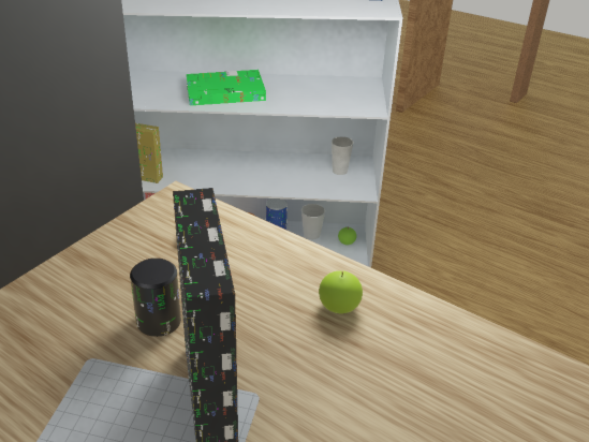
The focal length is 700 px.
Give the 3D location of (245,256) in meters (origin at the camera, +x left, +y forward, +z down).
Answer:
(0.091, 1.290, 0.067)

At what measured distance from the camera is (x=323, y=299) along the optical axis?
115.3 centimetres

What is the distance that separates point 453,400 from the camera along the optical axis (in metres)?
1.04

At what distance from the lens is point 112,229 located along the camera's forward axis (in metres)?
1.35

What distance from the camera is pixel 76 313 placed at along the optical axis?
1.15m

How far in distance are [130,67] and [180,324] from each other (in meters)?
1.30

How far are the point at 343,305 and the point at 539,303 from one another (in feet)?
5.66

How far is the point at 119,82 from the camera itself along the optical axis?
1423 mm

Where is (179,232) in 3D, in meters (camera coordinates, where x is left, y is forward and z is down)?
(0.140, 0.844, 0.014)

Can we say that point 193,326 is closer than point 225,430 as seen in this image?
Yes

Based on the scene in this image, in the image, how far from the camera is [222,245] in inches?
32.54

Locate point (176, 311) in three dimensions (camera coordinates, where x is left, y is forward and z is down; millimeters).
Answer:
(188, 1106, 145)

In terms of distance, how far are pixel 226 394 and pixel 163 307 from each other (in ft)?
0.88

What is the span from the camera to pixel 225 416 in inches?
34.38

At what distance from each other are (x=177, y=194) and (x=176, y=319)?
28.2 centimetres

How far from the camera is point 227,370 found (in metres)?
0.83

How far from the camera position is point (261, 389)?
1.03 metres

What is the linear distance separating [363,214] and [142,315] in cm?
149.8

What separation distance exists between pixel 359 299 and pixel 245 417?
284 mm
